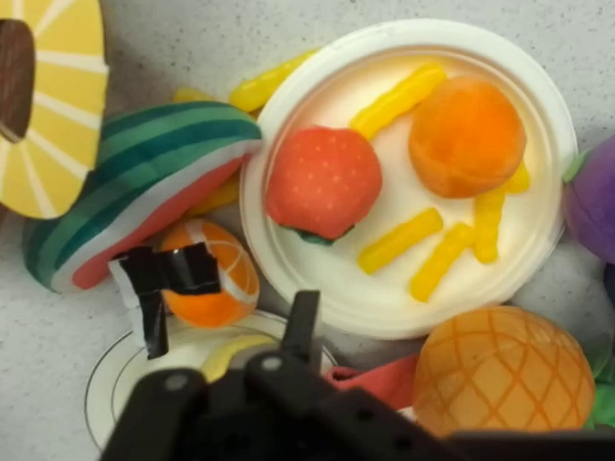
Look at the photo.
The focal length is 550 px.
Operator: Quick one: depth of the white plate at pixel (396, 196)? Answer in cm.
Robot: It's about 30 centimeters away.
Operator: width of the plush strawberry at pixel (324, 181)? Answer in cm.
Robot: Roughly 5 centimeters.
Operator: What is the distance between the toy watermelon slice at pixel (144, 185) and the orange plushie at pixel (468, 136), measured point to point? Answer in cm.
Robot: Estimated: 14 centimeters.
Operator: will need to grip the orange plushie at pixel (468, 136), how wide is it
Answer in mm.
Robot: Approximately 53 millimeters.
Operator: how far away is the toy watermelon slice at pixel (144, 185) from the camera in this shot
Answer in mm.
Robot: 220 millimeters or so.
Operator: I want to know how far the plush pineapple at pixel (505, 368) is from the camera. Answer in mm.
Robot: Somewhere near 269 millimeters.
